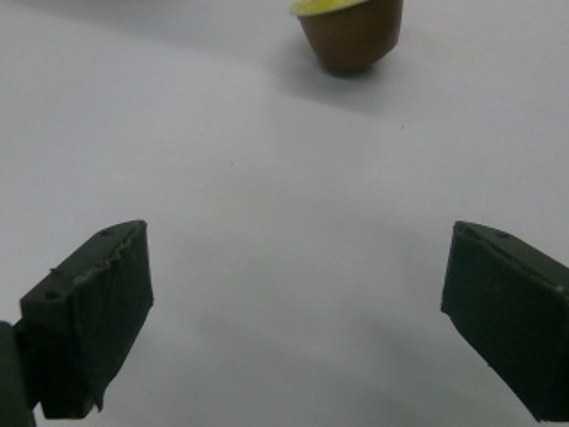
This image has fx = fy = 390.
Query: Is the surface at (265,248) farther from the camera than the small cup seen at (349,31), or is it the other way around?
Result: small cup seen at (349,31)
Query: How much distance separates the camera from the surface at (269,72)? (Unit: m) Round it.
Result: 0.19
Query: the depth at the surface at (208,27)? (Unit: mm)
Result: 215
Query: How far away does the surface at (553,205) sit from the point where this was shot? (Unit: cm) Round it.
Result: 15
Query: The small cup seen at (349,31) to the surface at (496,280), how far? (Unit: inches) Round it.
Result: 5
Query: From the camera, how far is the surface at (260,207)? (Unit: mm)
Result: 147
